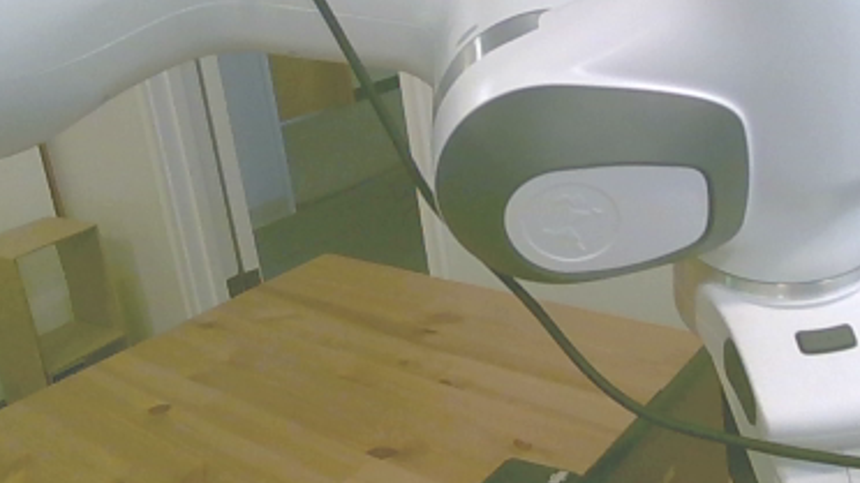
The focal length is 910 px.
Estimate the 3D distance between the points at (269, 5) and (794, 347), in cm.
25.4
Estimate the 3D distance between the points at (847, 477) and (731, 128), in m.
0.138
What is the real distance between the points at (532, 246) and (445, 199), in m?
0.035
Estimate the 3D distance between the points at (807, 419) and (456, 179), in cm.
15.0
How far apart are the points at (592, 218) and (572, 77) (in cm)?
4.9
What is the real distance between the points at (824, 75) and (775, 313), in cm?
10.1
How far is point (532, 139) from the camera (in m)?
0.298
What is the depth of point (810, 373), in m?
0.331
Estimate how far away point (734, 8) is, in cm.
29.0
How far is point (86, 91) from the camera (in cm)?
33.3
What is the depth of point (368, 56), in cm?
41.9
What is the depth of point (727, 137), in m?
0.300
